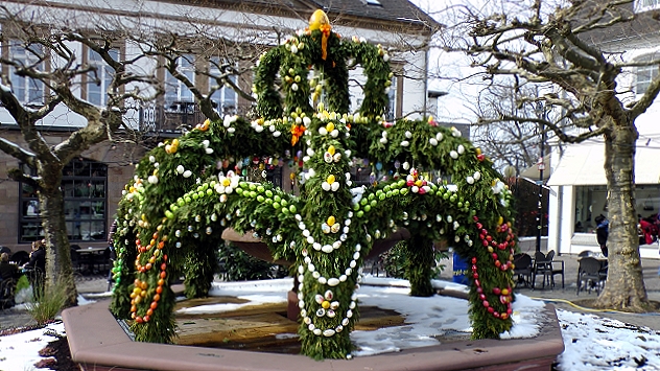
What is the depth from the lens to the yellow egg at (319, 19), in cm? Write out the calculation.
Edge pixels: (319, 9), (319, 29)
Real size across the line of sight: about 22.6 cm
Size in pixels = 29 - 9 = 20 px
Focal length: about 620 px
Distance from the camera = focal length * real size / size in pixels = 620 * 22.6 / 20 = 700.6 cm
